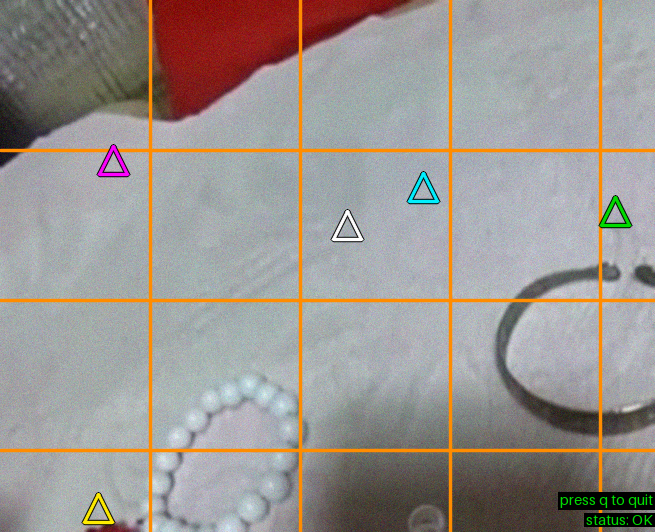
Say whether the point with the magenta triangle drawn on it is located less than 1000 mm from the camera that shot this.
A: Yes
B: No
A: Yes
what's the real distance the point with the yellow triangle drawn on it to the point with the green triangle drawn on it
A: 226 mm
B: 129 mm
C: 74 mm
A: 226 mm
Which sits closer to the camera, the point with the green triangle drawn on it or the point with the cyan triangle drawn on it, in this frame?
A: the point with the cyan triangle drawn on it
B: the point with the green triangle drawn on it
B: the point with the green triangle drawn on it
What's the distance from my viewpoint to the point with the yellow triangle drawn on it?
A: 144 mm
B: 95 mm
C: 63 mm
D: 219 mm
D: 219 mm
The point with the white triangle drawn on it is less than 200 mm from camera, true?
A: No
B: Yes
A: No
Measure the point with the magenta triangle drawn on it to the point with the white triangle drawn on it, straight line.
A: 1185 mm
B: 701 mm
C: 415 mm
C: 415 mm
